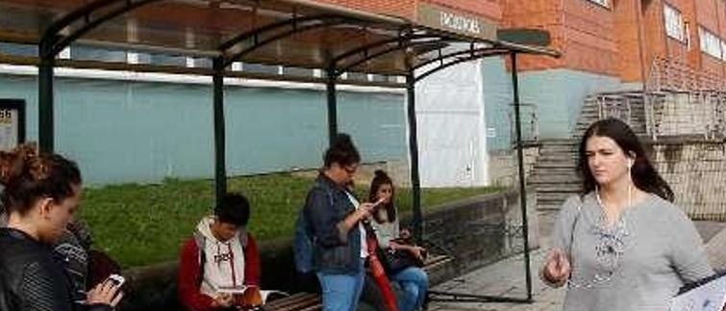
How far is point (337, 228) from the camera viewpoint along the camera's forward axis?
5.20m

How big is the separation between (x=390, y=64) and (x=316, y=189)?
3.47 metres

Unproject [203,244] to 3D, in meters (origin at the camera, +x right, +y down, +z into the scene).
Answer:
(-1.03, 0.57, 4.77)

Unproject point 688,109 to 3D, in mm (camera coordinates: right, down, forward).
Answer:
(8081, -1142, 19613)

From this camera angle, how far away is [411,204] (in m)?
11.2

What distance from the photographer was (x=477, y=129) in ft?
68.0

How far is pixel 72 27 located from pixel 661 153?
15885 millimetres

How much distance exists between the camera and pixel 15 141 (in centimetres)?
467

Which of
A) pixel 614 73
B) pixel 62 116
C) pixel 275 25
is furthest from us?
pixel 614 73

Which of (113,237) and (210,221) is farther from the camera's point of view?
(113,237)

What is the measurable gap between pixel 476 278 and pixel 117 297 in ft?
26.1

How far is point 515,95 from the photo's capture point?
856 centimetres

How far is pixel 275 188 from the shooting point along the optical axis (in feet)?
37.2

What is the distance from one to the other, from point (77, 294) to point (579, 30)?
26.8 meters

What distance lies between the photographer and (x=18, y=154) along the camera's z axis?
2795 mm

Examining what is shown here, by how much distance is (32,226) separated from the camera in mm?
2572

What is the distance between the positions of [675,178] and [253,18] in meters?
14.9

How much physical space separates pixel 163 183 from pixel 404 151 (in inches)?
256

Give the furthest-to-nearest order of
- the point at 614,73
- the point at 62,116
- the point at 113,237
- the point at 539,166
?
the point at 614,73 → the point at 539,166 → the point at 62,116 → the point at 113,237

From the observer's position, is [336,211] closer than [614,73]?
Yes

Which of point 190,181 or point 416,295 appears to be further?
point 190,181

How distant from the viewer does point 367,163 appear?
48.8 feet

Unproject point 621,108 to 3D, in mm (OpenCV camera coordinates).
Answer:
(7926, -1444, 24063)
